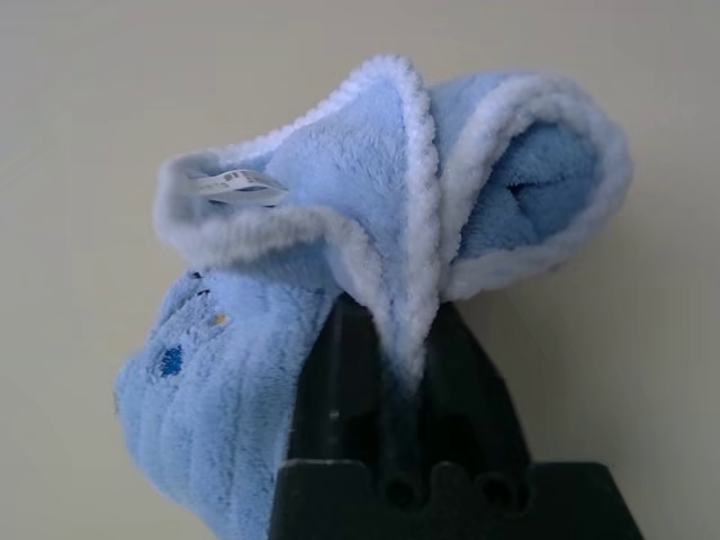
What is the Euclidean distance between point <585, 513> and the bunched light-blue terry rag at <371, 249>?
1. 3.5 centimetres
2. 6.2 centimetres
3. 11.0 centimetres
2
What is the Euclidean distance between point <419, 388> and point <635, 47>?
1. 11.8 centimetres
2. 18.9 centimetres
2
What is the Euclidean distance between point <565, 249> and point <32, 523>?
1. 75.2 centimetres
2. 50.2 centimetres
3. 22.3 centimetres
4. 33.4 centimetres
3
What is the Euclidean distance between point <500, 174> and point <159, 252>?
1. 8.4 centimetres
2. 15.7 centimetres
2
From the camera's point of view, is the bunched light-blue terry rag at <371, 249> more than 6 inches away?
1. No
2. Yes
1
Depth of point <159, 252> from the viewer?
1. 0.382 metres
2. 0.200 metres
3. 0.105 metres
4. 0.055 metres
2
